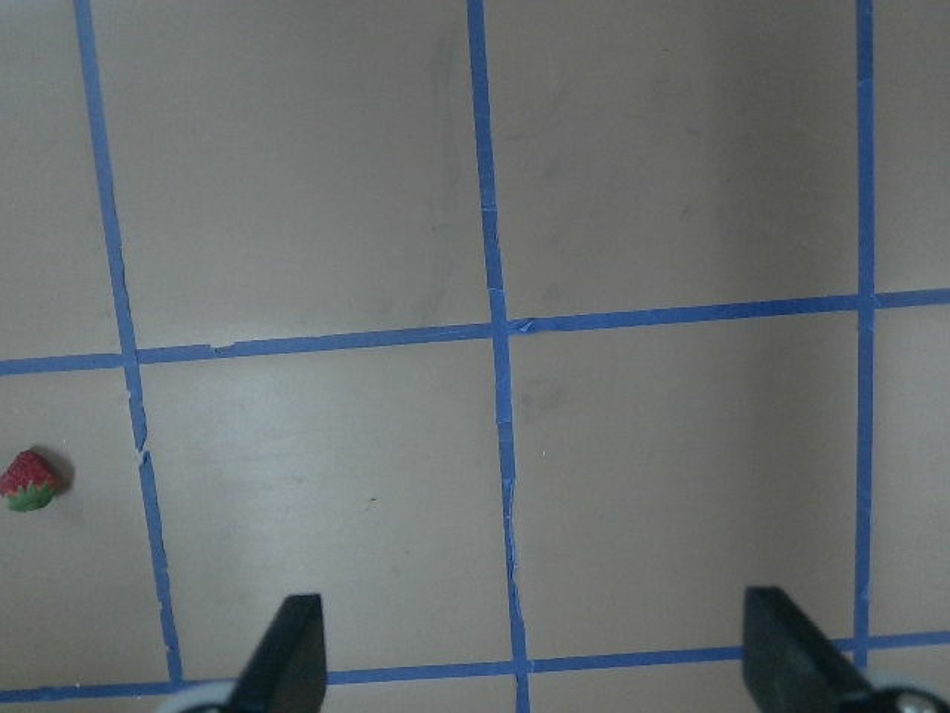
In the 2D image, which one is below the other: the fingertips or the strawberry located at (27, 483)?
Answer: The fingertips
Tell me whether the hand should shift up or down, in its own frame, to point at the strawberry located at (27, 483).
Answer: Down
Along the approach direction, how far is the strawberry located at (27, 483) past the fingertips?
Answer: Roughly 27 centimetres
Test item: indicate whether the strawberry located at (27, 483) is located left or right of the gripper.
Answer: Left
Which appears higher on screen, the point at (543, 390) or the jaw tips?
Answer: The point at (543, 390)
